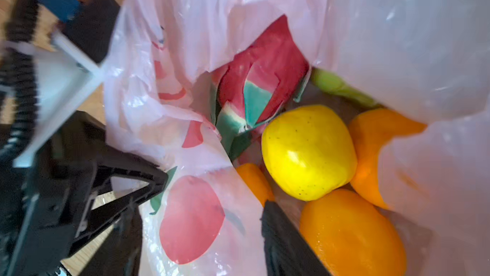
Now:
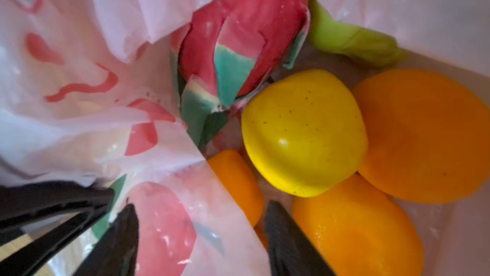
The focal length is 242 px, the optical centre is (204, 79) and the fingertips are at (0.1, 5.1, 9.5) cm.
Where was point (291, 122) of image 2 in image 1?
[296, 138]
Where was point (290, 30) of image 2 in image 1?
[297, 75]
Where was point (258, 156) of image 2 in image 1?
[272, 164]
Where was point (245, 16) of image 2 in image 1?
[265, 62]
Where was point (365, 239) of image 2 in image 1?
[355, 238]
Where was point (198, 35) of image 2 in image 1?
[233, 74]
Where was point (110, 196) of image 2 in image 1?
[165, 179]
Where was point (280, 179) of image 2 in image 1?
[289, 181]
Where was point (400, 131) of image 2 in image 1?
[379, 152]
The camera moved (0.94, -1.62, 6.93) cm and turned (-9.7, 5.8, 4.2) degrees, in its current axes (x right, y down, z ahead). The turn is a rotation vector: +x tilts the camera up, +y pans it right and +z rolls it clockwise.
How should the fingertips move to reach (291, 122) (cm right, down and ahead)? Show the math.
Match in image 1: (296, 138)
Lens distortion: small
With the camera's turn undone = (296, 138) rotated by (9.7, -5.8, -4.2) degrees = (269, 89)
Disparity in y = 89 - 122 = -33 px
Pixels from centre = 89 - 79 = 10 px
Depth = (focal length × move down - pixels from centre × move ahead) / disparity = (242 × (-1.62) - 10 × 6.93) / (-33) = (-392.04 - 69.3) / (-33) = -461.34 / (-33) = 14.0 cm
Right of the camera ≈ 5.0 cm
Down from the camera ≈ 2.3 cm
Offset = (right, down, depth) - fingertips = (5.0, 2.3, 14.0) - (0.1, 5.1, 9.5) = (4.9, -2.8, 4.5) cm
Would the fingertips close on that exact spot? no
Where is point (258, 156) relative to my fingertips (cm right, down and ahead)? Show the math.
Match in image 1: (272, 164)
Lens distortion: small
With the camera's turn undone = (272, 164) rotated by (9.7, -5.8, -4.2) degrees = (248, 115)
Disparity in y = 115 - 156 = -41 px
Pixels from centre = 115 - 79 = 36 px
Depth = (focal length × move down - pixels from centre × move ahead) / disparity = (242 × (-1.62) - 36 × 6.93) / (-41) = (-392.04 - 249.48) / (-41) = -641.52 / (-41) = 15.6 cm
Right of the camera ≈ 3.5 cm
Down from the camera ≈ 4.6 cm
Offset = (right, down, depth) - fingertips = (3.5, 4.6, 15.6) - (0.1, 5.1, 9.5) = (3.4, -0.5, 6.1) cm
Would the fingertips close on that exact spot? no
